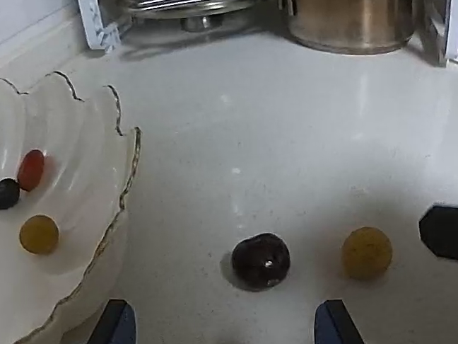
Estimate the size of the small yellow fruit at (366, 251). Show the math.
Physical span ≈ 2.6 cm
Endpoints: (366, 226), (366, 279)
Span in pixels = 279 - 226 = 53 px
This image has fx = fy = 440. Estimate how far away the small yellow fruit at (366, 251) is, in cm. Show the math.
Depth = focal length · physical span / span in pixels = 440 · 2.6 / 53 = 21.6 cm
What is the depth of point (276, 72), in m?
0.404
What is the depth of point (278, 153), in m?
0.303
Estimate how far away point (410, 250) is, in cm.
22.3
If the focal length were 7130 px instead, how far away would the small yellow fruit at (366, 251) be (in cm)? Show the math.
Depth = focal length · physical span / span in pixels = 7130 · 2.6 / 53 = 349.8 cm
